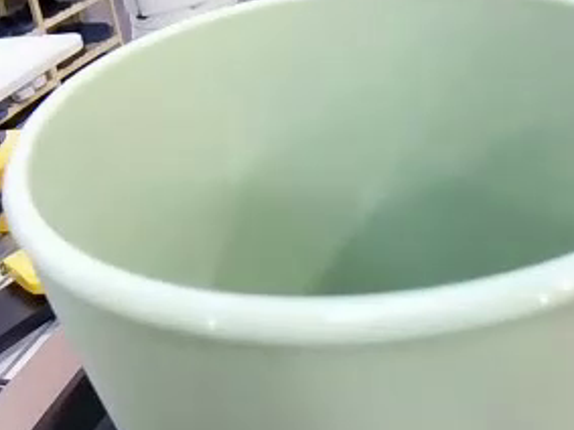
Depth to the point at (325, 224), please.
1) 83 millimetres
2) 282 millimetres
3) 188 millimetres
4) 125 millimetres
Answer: 4) 125 millimetres
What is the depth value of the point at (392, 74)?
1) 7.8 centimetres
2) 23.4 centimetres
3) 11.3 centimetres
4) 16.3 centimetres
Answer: 3) 11.3 centimetres
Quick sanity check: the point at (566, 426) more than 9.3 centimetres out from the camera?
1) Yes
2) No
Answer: 2) No
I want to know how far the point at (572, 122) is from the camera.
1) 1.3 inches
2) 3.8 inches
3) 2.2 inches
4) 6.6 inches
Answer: 2) 3.8 inches
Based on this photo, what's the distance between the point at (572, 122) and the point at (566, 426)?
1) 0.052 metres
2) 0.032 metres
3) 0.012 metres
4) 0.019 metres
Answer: 1) 0.052 metres
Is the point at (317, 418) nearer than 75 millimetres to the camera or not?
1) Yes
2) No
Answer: 1) Yes
